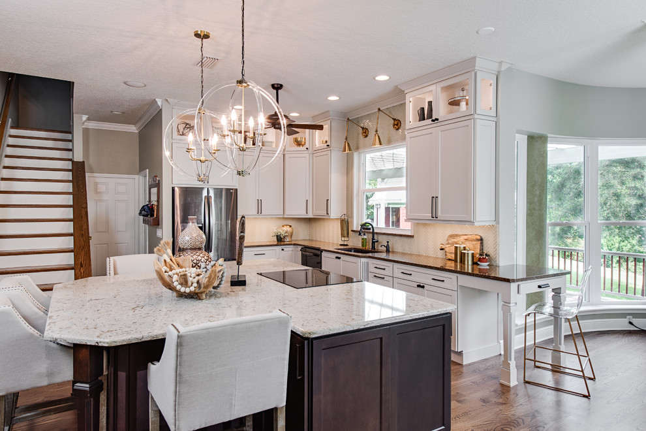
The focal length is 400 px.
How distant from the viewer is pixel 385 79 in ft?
13.8

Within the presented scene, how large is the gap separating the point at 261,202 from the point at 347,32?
11.5ft

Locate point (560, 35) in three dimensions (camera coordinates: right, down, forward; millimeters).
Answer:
(1864, -1413, 3127)

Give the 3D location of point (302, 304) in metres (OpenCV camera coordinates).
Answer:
(-0.11, 0.49, 2.18)

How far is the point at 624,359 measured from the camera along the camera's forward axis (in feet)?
12.4

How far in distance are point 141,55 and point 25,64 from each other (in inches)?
49.4

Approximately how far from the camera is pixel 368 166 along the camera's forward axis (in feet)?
18.8

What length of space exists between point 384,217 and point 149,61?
333 centimetres

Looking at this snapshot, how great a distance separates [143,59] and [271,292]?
103 inches

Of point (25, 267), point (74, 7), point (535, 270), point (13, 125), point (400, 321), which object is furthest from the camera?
point (13, 125)

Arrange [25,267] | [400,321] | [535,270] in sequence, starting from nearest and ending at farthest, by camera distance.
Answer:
[400,321] < [535,270] < [25,267]

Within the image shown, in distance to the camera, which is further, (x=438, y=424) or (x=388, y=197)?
(x=388, y=197)

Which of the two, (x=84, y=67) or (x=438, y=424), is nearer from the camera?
(x=438, y=424)

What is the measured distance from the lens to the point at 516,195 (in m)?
4.43

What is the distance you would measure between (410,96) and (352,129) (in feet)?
4.98

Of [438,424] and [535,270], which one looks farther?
[535,270]

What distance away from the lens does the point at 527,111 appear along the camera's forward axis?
4047 mm

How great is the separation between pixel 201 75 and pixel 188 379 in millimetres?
3303

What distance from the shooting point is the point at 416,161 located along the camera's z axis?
4.32 meters

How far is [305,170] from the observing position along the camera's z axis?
6211 mm

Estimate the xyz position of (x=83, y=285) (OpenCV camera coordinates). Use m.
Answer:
(-1.66, 0.48, 2.76)

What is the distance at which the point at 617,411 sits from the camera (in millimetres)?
2816

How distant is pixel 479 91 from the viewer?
12.2 ft
